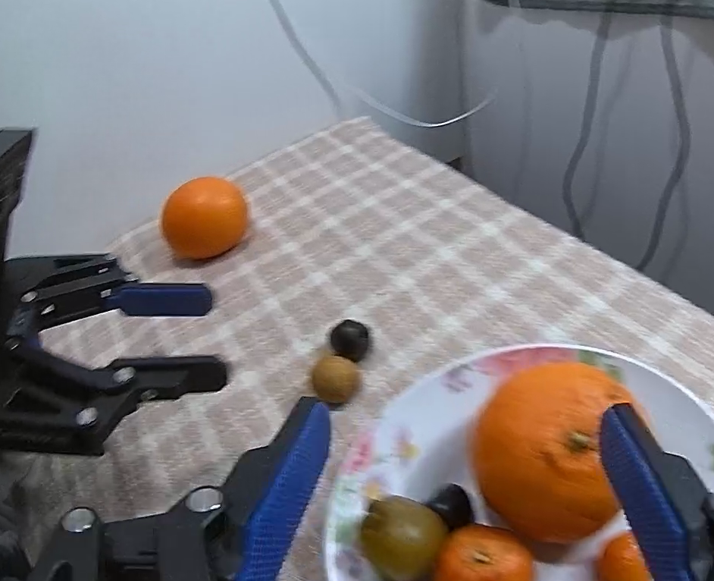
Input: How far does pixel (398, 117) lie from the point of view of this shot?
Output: roughly 559 millimetres
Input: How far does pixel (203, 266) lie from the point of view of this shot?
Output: roughly 367 millimetres
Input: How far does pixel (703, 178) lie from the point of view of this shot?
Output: roughly 340 millimetres
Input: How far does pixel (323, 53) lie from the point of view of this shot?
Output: roughly 461 millimetres
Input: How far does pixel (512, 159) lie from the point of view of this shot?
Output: roughly 569 millimetres
